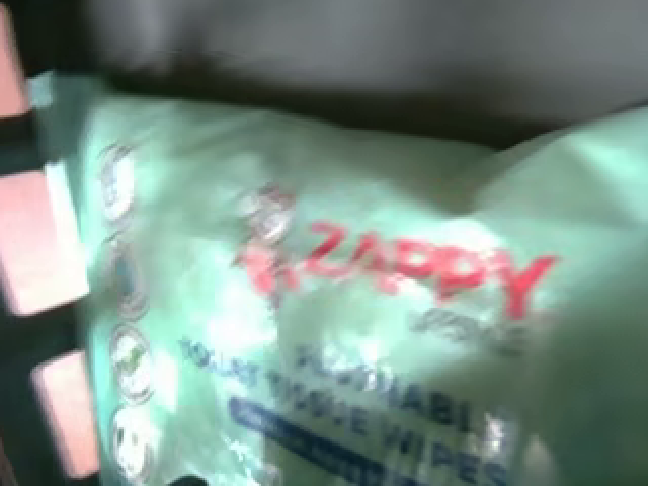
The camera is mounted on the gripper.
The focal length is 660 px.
**How far does the camera sit from pixel (98, 84) (m)?**
Approx. 0.136 meters

**How far does the camera sit from pixel (383, 294) (m)?**
Approx. 0.077 meters

**How far does the camera sit from pixel (179, 365) (m)?**
Approx. 0.102 meters

**How far does the camera sit from pixel (616, 484) (m)?**
Approx. 0.065 meters

**How far does the camera sit from pixel (351, 310) (m)?**
Approx. 0.079 meters

**How far does the camera sit from pixel (527, 227) (m)?**
Approx. 0.068 meters

**Give me the range from the camera to pixel (106, 154). [m]**
Approx. 0.118 meters

